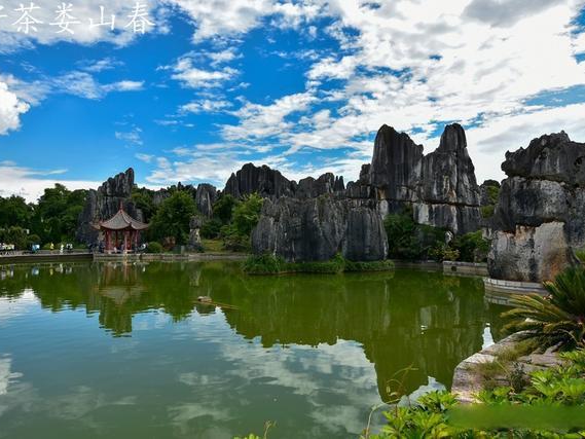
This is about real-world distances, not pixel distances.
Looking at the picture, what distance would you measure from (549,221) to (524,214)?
0.86 m

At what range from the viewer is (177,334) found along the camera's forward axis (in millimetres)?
9755

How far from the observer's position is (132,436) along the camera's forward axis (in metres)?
4.94

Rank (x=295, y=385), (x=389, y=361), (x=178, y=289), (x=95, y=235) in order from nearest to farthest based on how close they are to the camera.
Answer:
(x=295, y=385), (x=389, y=361), (x=178, y=289), (x=95, y=235)

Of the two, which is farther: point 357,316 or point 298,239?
point 298,239

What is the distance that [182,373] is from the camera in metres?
7.00

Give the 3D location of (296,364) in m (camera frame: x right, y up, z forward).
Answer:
(0.07, -2.47, 7.51)

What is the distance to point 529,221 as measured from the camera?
15315mm

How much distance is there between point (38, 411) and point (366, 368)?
4783 mm

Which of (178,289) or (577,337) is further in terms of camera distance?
(178,289)

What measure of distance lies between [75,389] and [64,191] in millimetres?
56347

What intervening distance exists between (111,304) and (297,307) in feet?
19.2

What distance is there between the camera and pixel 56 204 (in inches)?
2002

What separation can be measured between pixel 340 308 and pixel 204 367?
672 cm

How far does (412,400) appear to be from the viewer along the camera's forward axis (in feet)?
18.9

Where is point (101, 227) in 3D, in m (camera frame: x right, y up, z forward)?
(-16.41, -0.71, 38.04)

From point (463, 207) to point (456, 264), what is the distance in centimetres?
761

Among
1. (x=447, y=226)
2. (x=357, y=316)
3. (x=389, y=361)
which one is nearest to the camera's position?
(x=389, y=361)

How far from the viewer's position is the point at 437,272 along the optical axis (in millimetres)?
26429

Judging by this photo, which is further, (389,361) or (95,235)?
(95,235)

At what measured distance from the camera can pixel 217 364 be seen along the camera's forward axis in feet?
24.5

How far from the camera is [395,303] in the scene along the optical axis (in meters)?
14.3

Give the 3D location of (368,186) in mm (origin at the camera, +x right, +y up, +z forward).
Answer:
(6486, 2800, 37573)
